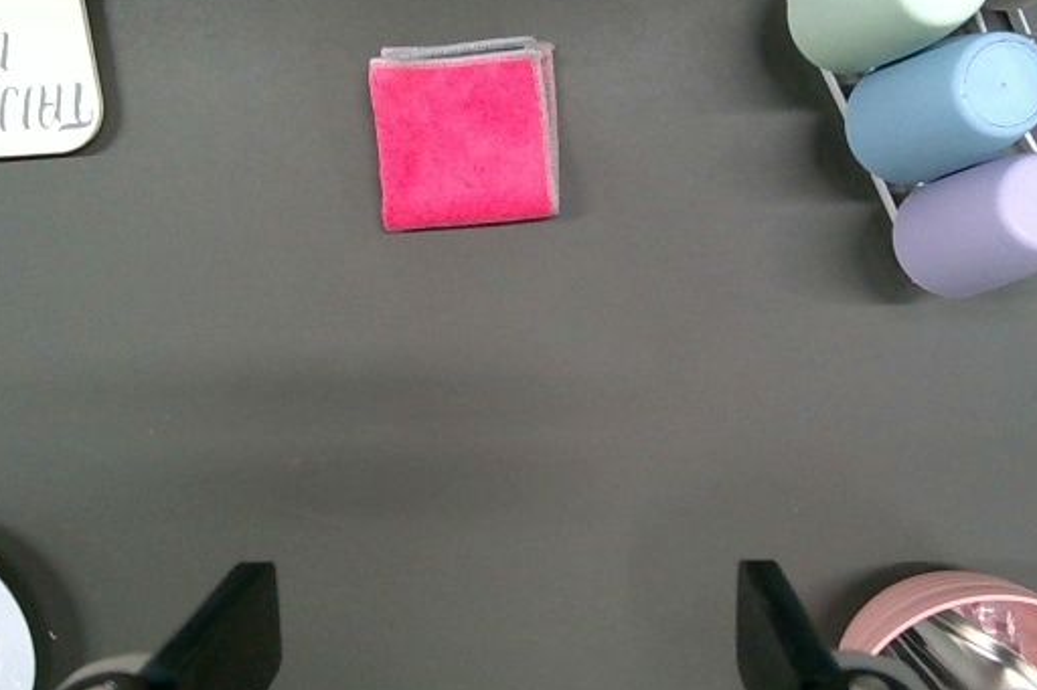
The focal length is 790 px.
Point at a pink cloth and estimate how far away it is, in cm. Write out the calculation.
Pixel: (464, 116)
Edge pixels: (376, 142), (556, 126)
Span in the image = √((556 − 376)² + (142 − 126)²) = 181 px
Physical span ≈ 12.2 cm
Depth = focal length × physical span / span in the image = 790 × 12.2 / 181 = 53.2 cm
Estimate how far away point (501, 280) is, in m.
0.565
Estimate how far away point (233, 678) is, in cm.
12.9
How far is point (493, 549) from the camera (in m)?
0.605
